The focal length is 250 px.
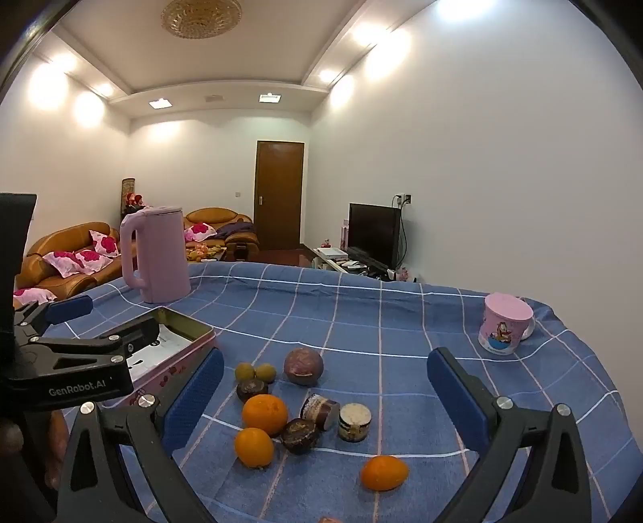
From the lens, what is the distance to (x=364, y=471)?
15.7 centimetres

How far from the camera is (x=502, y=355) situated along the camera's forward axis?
0.341 m

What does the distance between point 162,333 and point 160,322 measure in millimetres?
22

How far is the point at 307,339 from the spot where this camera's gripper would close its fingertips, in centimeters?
28.1

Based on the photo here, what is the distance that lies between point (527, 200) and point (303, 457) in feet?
4.030

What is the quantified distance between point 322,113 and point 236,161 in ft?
5.693

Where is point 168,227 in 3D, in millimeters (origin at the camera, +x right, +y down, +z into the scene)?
(-348, -110, 465)

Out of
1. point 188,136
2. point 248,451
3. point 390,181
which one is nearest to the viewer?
point 248,451

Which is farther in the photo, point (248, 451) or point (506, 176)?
point (506, 176)

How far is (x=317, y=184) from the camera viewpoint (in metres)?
3.754

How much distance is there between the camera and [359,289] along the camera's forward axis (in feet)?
1.675

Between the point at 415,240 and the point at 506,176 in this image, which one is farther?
the point at 415,240

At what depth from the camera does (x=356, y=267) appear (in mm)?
2010

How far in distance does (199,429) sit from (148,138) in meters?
5.046

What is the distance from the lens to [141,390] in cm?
19.5

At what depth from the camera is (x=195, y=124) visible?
3400mm

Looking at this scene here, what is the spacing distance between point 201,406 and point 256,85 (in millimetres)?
4108

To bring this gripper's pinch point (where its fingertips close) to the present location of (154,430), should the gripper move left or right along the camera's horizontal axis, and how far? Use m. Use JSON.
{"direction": "left", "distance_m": 0.050}

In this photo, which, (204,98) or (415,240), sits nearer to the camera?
(415,240)

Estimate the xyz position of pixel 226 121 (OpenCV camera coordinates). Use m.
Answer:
(-1.787, -2.818, 3.583)

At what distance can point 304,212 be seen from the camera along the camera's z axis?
4.573 m

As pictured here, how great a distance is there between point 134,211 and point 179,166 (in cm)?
113.7

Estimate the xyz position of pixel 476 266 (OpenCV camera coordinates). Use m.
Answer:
(0.818, -0.054, 1.149)

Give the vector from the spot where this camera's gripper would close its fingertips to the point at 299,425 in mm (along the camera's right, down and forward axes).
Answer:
(-24, 105, 75)

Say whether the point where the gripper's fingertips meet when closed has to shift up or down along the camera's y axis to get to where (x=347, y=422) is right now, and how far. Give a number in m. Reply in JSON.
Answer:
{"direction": "down", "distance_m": 0.102}

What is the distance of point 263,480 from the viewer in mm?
157

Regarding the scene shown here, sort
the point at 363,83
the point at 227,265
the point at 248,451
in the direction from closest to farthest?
the point at 248,451
the point at 227,265
the point at 363,83
